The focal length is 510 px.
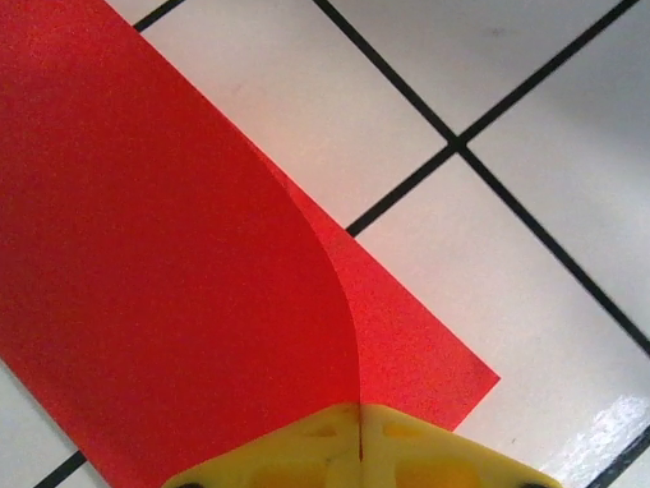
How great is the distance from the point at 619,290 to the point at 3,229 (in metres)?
0.190

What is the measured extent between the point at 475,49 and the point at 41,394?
0.171 m

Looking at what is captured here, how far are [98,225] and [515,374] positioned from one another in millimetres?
133

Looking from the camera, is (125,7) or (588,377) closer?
(588,377)

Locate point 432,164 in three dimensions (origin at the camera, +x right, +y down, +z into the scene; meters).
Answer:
(0.034, -0.025, 0.157)

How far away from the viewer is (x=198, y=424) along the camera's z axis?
0.474 feet

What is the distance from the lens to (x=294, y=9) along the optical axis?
170 millimetres

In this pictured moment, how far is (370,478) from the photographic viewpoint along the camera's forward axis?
6.6 cm

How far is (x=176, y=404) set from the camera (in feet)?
0.480

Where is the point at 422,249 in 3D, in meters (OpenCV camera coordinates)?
(0.029, 0.002, 0.152)

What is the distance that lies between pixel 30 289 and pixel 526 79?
0.555 ft

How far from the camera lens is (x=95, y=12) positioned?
173 mm

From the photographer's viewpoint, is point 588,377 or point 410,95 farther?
point 410,95

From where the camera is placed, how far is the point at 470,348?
5.73 inches

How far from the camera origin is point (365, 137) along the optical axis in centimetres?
16.0

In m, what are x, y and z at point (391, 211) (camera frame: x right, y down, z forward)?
(0.021, -0.010, 0.155)

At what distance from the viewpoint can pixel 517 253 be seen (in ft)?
0.493

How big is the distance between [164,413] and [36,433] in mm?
38

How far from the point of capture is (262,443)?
0.076 metres

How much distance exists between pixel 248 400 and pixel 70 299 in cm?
6.2
